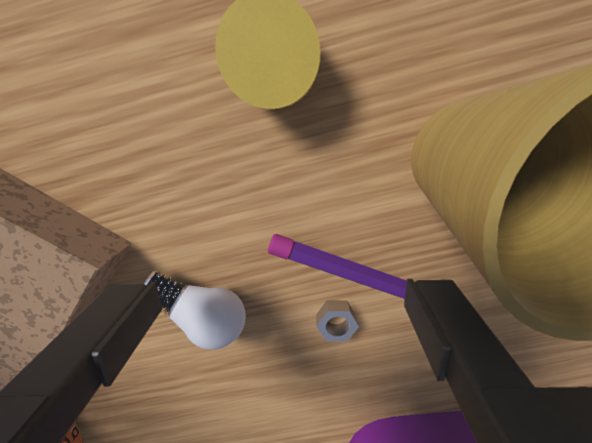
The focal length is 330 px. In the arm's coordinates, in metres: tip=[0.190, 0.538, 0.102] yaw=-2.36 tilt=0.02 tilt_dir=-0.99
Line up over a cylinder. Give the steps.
Cylinder: pixel (268, 52)
Going straight down, the gripper lands at: (289, 243)
Offset right in the picture ≈ -0.003 m
Offset up in the picture ≈ 0.076 m
Picture right, in the arm's axes = (cos(yaw), sin(yaw)) = (cos(-2.36), sin(-2.36)) = (-0.710, -0.704)
Picture up, in the arm's axes = (-sin(yaw), cos(yaw)) = (0.704, -0.710)
Move = offset right × picture right + offset up × picture up = -0.003 × (-0.710, -0.704) + 0.076 × (0.704, -0.710) = (0.056, -0.052) m
Target = tip + move = (0.190, 0.538) + (0.056, -0.052) = (0.246, 0.486) m
Distance to move = √(0.056² + (-0.052)²) = 0.076 m
Lined up already (within 0.02 m)? 0.076 ≥ 0.02, so no
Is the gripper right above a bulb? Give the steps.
Bulb: pixel (201, 311)
Going straight down, the gripper lands at: (289, 243)
Offset right in the picture ≈ -0.040 m
Offset up in the picture ≈ -0.026 m
Picture right, in the arm's axes = (cos(yaw), sin(yaw)) = (cos(-2.36), sin(-2.36)) = (-0.710, -0.704)
Picture up, in the arm's axes = (-sin(yaw), cos(yaw)) = (0.704, -0.710)
Move = offset right × picture right + offset up × picture up = -0.040 × (-0.710, -0.704) + (-0.026) × (0.704, -0.710) = (0.010, 0.047) m
Target = tip + move = (0.190, 0.538) + (0.010, 0.047) = (0.200, 0.585) m
Distance to move = √(0.010² + 0.047²) = 0.048 m
Lined up (within 0.02 m)? 0.048 ≥ 0.02, so no
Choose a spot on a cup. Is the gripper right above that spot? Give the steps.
Cup: pixel (545, 199)
Going straight down, the gripper lands at: (289, 243)
Offset right in the picture ≈ 0.098 m
Offset up in the picture ≈ 0.027 m
Picture right, in the arm's axes = (cos(yaw), sin(yaw)) = (cos(-2.36), sin(-2.36)) = (-0.710, -0.704)
Picture up, in the arm's axes = (-sin(yaw), cos(yaw)) = (0.704, -0.710)
Move = offset right × picture right + offset up × picture up = 0.098 × (-0.710, -0.704) + 0.027 × (0.704, -0.710) = (-0.051, -0.088) m
Target = tip + move = (0.190, 0.538) + (-0.051, -0.088) = (0.139, 0.450) m
Distance to move = √((-0.051)² + (-0.088)²) = 0.102 m
Lined up (within 0.02 m)? 0.102 ≥ 0.02, so no
